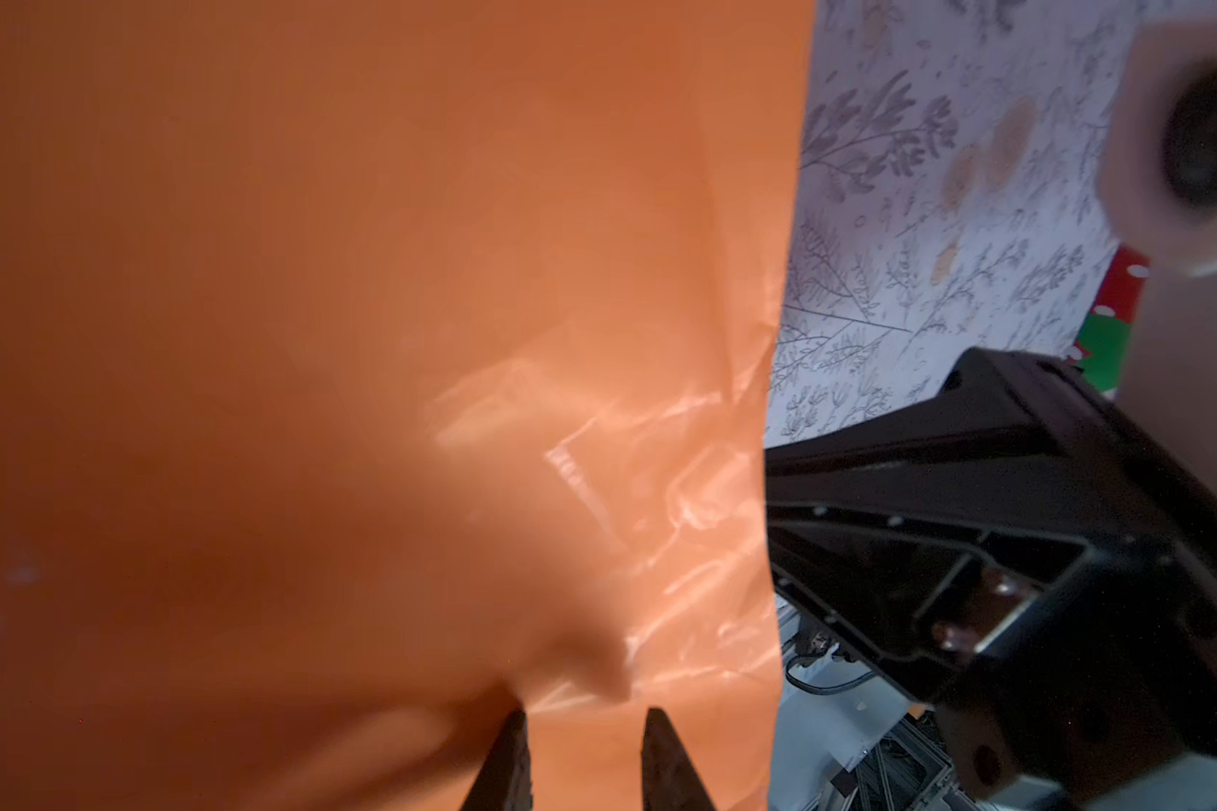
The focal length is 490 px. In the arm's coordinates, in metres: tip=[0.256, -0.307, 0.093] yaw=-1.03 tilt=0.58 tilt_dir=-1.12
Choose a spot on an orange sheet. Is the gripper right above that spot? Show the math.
Orange sheet: pixel (351, 273)
Spot straight below the gripper: (582, 710)
Offset right in the picture: about -0.023 m
Offset up in the picture: about 0.082 m
Picture right, in the arm's axes = (cos(yaw), sin(yaw)) = (cos(-1.03), sin(-1.03)) = (0.515, -0.857)
Picture up, in the arm's axes = (-sin(yaw), cos(yaw)) = (0.857, 0.515)
Move = offset right * picture right + offset up * picture up = -0.023 * (0.515, -0.857) + 0.082 * (0.857, 0.515) = (0.058, 0.062) m
Target = tip + move = (0.256, -0.307) + (0.058, 0.062) = (0.314, -0.245) m
Length of the move = sqrt(0.058^2 + 0.062^2) = 0.085 m
Lined up (within 0.02 m)? 0.085 >= 0.02, so no
